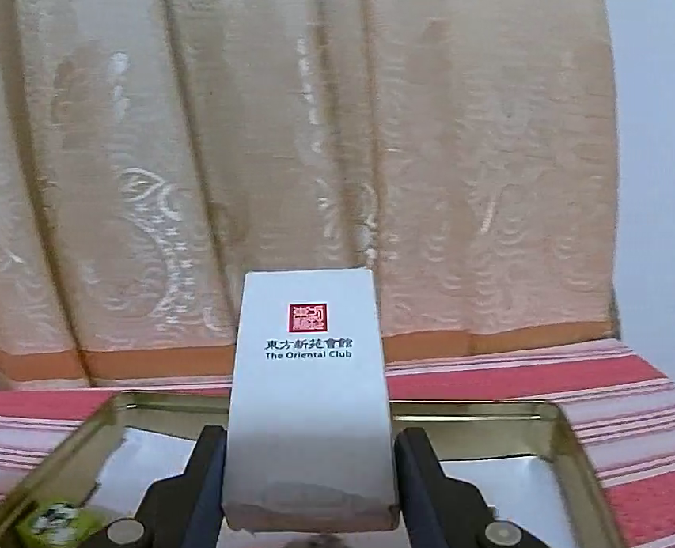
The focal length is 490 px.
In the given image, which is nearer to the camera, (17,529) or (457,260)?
(17,529)

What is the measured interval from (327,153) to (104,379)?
296 millimetres

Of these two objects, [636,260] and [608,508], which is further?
[636,260]

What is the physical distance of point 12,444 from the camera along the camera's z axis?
313 millimetres

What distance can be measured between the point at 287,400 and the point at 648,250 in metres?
0.550

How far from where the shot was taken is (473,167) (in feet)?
1.257

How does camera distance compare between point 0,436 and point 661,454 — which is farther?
point 0,436

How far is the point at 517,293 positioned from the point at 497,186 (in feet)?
0.342

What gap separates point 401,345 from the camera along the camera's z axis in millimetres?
429

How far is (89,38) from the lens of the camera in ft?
1.054

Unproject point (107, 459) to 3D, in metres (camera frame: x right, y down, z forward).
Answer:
(-0.153, 0.121, 0.280)

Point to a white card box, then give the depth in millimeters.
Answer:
[309, 402], 116 millimeters

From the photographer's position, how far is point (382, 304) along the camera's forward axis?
41.1 centimetres

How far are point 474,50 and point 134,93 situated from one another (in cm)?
26.9

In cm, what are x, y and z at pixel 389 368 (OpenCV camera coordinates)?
(4.7, 8.3, 42.6)

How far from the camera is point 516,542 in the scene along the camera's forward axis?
0.070 m

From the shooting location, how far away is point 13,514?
18.5 centimetres

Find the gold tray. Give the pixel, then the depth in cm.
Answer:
[582, 466], 20.8 cm

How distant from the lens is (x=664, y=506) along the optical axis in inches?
8.69
